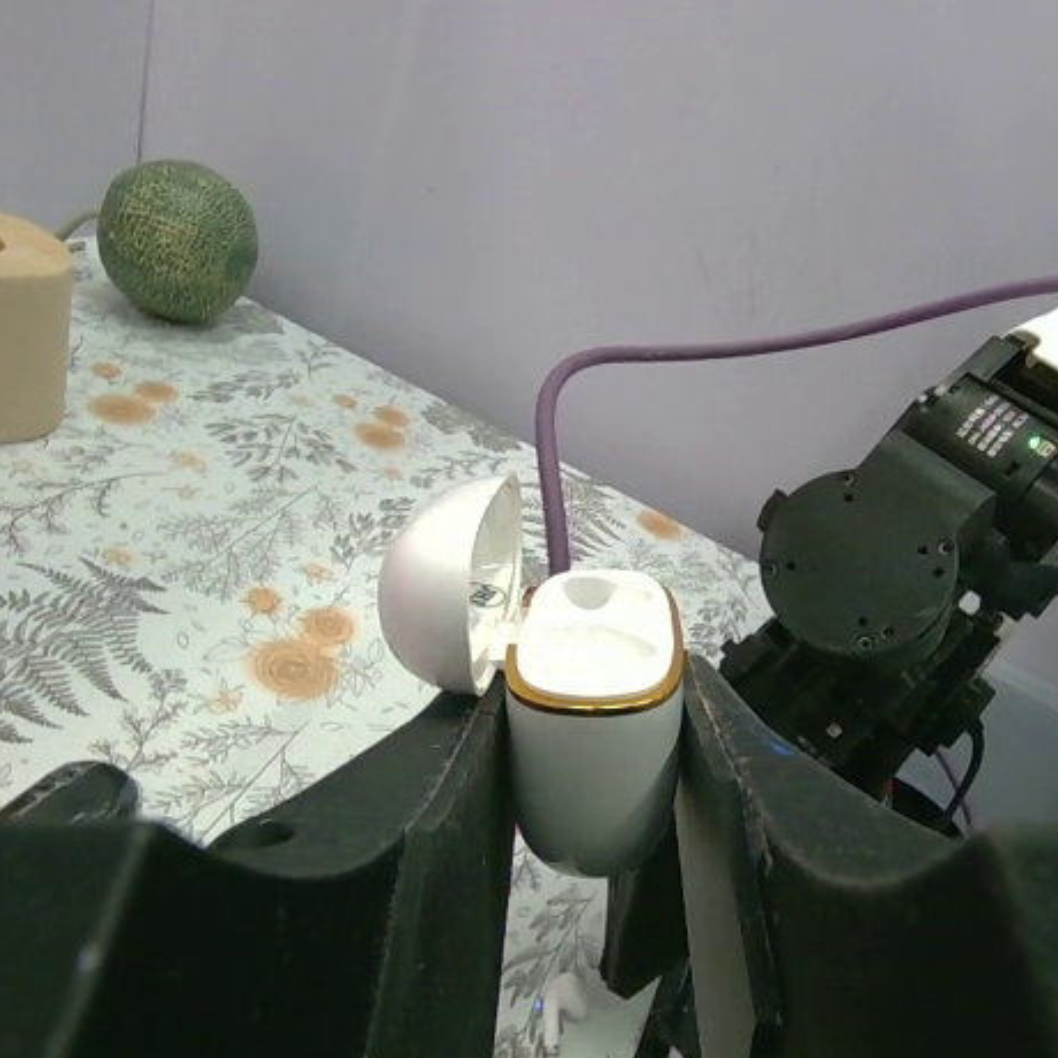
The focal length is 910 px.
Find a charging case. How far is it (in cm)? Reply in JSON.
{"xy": [585, 649], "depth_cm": 11.5}
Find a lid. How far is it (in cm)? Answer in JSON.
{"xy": [451, 564], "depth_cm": 10.4}
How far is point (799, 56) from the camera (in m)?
0.65
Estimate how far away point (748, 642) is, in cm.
34.5
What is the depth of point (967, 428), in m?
0.32
